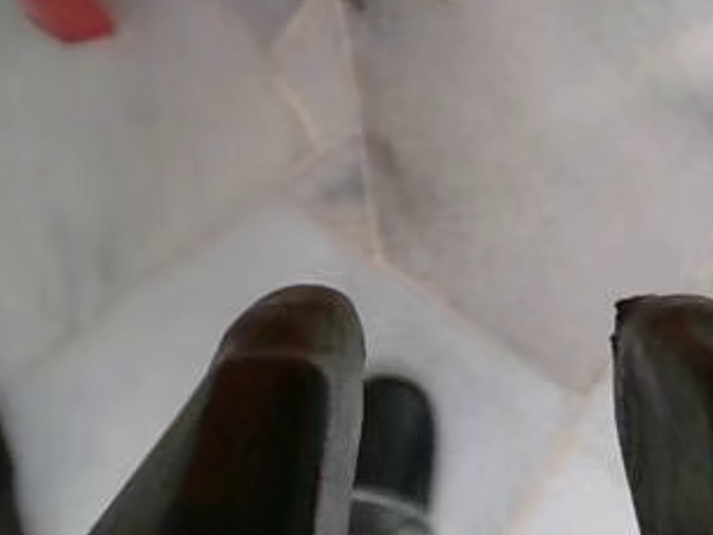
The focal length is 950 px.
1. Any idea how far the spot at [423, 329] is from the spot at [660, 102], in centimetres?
Looks like 22.4 cm.
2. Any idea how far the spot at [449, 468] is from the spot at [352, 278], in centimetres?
Looks like 14.4 cm.
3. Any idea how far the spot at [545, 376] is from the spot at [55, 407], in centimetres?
Looks like 33.7 cm.
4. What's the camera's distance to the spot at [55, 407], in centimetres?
66.1 cm.
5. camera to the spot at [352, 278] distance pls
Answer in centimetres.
The spot at [352, 278] sits about 63.9 cm away.
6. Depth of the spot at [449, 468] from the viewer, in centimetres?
Roughly 62.8 cm.
